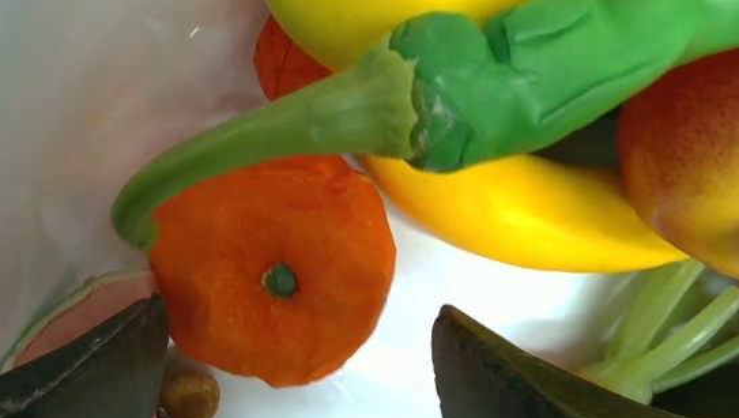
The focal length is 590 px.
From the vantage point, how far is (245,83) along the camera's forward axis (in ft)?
0.612

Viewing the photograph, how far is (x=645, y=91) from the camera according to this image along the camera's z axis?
14.6 cm

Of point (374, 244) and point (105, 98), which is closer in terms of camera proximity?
point (374, 244)

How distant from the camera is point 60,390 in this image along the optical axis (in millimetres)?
83

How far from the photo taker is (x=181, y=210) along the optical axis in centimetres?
14.2

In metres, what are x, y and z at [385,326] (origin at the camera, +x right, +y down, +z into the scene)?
(0.005, 0.042, 0.209)

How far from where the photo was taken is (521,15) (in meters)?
0.098

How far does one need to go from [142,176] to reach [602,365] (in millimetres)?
169

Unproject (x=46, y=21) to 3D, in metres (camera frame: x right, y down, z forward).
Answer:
(-0.096, -0.056, 0.167)

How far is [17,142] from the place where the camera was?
173 mm

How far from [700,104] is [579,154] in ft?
0.167

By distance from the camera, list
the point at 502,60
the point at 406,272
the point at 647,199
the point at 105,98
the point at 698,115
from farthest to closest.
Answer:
the point at 406,272 > the point at 105,98 > the point at 647,199 > the point at 698,115 > the point at 502,60

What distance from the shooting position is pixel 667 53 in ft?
0.337

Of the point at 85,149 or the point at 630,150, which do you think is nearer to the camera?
the point at 630,150

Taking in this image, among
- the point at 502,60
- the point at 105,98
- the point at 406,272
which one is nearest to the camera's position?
the point at 502,60

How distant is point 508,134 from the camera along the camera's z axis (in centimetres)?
9.5

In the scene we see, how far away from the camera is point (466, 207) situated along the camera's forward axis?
177mm

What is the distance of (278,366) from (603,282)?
0.411 feet

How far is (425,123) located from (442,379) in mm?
69

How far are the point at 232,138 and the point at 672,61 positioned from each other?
0.074 m

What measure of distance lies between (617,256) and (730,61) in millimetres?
69

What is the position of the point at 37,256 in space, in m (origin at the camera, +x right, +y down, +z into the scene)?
(-0.110, 0.015, 0.183)

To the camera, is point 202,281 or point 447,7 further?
point 202,281
